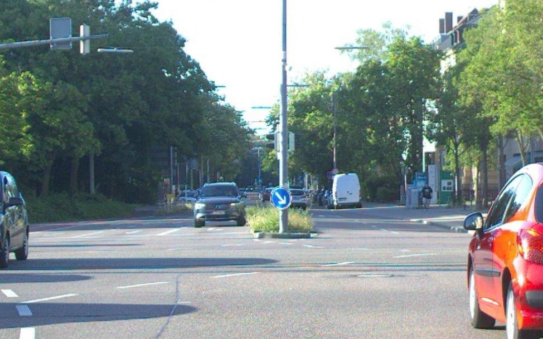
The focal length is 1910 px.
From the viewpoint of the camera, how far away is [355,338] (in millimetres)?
16165

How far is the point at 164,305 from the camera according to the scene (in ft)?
66.3

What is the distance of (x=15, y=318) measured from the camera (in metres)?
19.0

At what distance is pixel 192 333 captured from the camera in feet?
55.2

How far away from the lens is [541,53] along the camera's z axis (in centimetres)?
7644

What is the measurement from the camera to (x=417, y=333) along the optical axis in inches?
650

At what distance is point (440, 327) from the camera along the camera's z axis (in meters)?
17.1

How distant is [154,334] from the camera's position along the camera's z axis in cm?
1687

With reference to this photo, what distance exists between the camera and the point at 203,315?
61.4 ft
